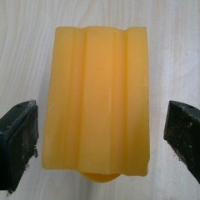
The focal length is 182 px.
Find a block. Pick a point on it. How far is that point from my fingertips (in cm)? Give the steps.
Where the fingertips would meet: pixel (101, 112), depth ≈ 11.4 cm
Block: pixel (98, 100), depth ≈ 12.4 cm
Ahead = object depth - fingertip depth = 12.4 - 11.4 = 1.0 cm
Right of the fingertips ≈ -0.1 cm
Down from the fingertips ≈ -0.7 cm
Total distance = √(ahead² + right² + down²) = √(1.0² + (-0.1)² + (-0.7)²) = 1.2 cm
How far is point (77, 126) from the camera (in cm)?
12.2
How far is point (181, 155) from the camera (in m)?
0.09
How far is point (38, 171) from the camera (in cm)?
20.0
